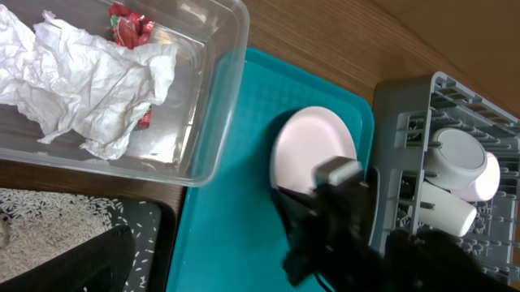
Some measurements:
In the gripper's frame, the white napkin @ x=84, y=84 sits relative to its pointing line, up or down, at 0.7 in up.
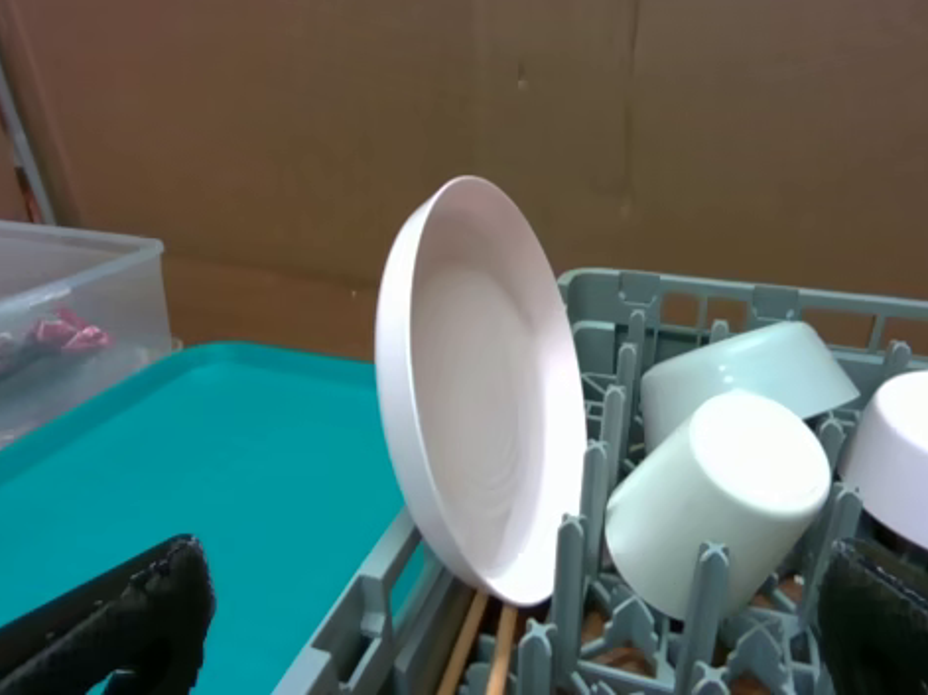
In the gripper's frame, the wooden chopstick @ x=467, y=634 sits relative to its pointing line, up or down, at 6.0 in down.
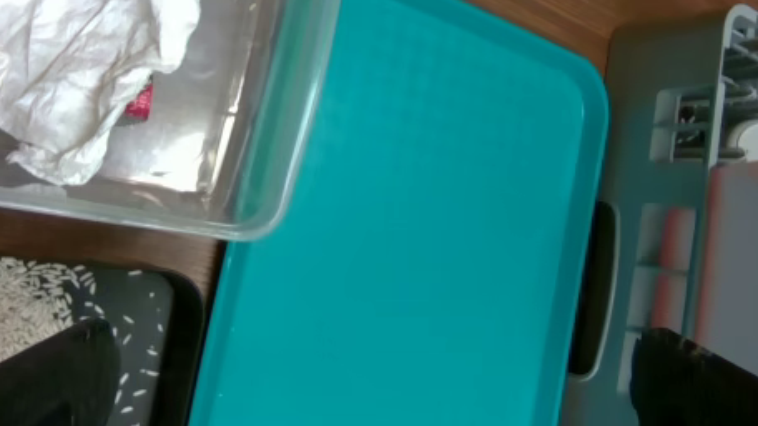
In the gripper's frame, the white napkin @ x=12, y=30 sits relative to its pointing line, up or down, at 0.7 in up.
